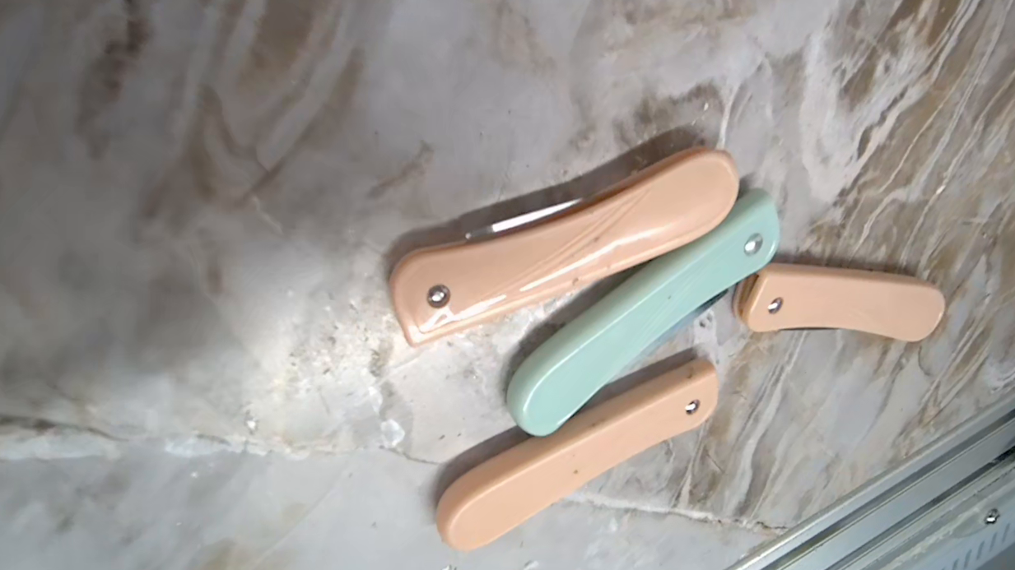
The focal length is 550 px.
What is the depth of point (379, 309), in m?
0.140
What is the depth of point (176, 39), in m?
0.105
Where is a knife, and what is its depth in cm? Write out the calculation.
Location: (535, 257)
Edges: (394, 308), (738, 180)
Span in the image = √((738 − 394)² + (308 − 180)²) = 367 px
Physical span ≈ 9.7 cm
Distance = focal length × physical span / span in the image = 550 × 9.7 / 367 = 14.5 cm
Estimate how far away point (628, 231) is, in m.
0.146
